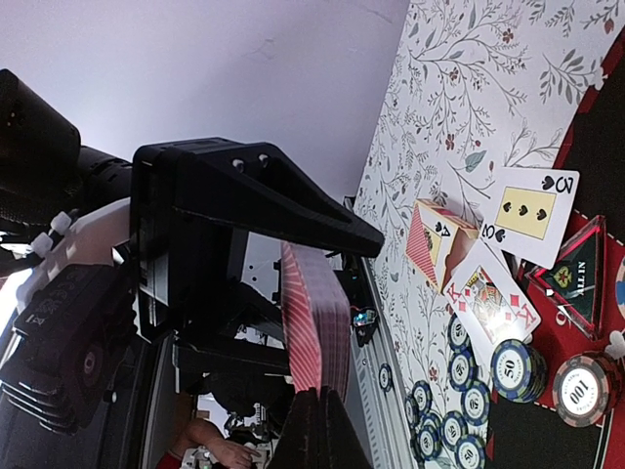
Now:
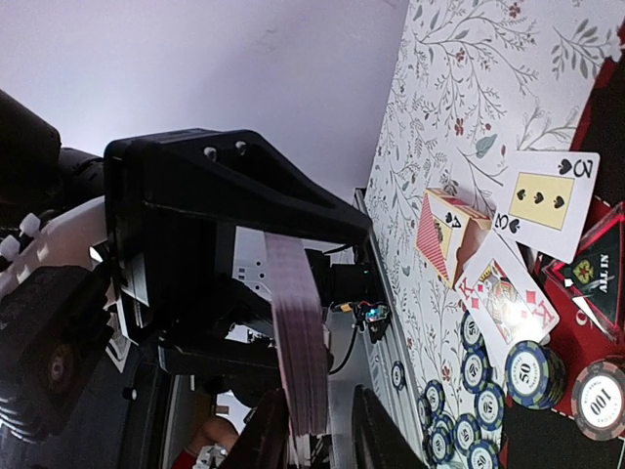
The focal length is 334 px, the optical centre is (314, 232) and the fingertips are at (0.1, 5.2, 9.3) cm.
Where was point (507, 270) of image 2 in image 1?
[492, 275]
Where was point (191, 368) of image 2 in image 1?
[201, 367]
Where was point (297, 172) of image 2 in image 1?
[313, 186]
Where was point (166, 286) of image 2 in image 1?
[185, 287]
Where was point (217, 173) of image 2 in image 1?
[247, 185]
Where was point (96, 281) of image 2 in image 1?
[126, 280]
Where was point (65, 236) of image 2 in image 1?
[92, 235]
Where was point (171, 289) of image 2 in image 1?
[189, 290]
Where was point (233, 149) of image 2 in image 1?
[257, 162]
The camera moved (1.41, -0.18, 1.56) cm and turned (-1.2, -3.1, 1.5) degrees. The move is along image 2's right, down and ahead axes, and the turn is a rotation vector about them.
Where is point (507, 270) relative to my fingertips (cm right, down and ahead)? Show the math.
Same point in image 1: (492, 275)
Lens distortion: too large to triangulate
Estimated depth ≈ 20.4 cm
Right of the camera ≈ 13.4 cm
Down from the camera ≈ 2.6 cm
Offset = (right, down, depth) − fingertips = (13.4, 2.6, 20.4) − (0.1, 5.2, 9.3) = (13.3, -2.6, 11.1) cm
Between the fingers? no
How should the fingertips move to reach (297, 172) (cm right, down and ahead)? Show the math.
Same point in image 1: (313, 186)
Lens distortion: small
Without the rotation = (313, 186) rotated by (1.2, 3.1, -1.5) degrees = (330, 179)
Disparity in x = 330 − 297 = 33 px
Pixels from centre = 330 − 314 = 16 px
Depth = (focal length × move right − pixels from centre × move ahead) / disparity = (334 × 1.41 − 16 × 1.56) / 33 = (470.94 − 24.96) / 33 = 445.98 / 33 = 13.5 cm
Right of the camera = (x − centre x) × depth / focal length = (297 − 314) × 13.5 / 334 = -0.7 cm
Down from the camera = (y − centre y) × depth / focal length = (172 − 232) × 13.5 / 334 = -2.4 cm
Offset = (right, down, depth) − fingertips = (-0.7, -2.4, 13.5) − (0.1, 5.2, 9.3) = (-0.8, -7.6, 4.2) cm
Between the fingers? no
